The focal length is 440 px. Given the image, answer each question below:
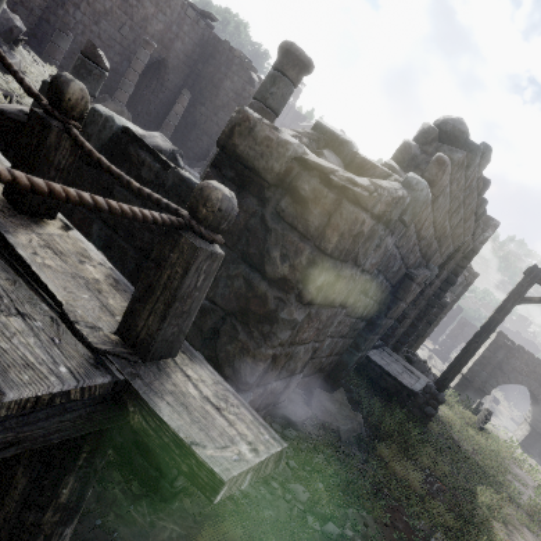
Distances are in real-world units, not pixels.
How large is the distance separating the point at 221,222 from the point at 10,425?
1.03m

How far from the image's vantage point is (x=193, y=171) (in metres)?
22.3

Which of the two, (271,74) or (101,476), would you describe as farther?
(271,74)

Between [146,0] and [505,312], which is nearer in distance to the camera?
[505,312]

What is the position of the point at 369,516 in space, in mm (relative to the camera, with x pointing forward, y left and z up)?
(5491, -1343, -3338)

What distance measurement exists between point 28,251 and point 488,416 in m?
19.3

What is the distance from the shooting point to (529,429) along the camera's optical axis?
1059 inches

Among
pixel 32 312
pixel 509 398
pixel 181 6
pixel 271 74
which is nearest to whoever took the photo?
pixel 32 312

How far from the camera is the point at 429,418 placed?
9791 millimetres

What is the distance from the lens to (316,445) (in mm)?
6371

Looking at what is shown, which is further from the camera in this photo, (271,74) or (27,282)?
(271,74)

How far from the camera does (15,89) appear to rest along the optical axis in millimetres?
11029

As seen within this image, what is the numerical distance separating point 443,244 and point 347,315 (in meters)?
4.27

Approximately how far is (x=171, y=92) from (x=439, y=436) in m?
24.9

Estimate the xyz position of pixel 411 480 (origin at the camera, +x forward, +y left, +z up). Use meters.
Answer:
(7.03, -2.44, -3.64)

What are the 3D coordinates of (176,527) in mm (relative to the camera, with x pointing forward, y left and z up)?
(3634, 800, -2218)

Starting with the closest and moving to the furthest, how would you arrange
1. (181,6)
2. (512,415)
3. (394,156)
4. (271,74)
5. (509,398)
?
(394,156), (271,74), (181,6), (512,415), (509,398)

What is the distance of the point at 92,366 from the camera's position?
1.76m

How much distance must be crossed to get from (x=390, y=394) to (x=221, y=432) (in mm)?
10877

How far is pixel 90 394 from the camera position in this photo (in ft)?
5.51

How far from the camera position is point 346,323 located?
7.02 m

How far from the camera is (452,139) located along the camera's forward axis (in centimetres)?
672

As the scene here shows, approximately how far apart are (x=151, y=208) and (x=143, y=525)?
9.40 ft
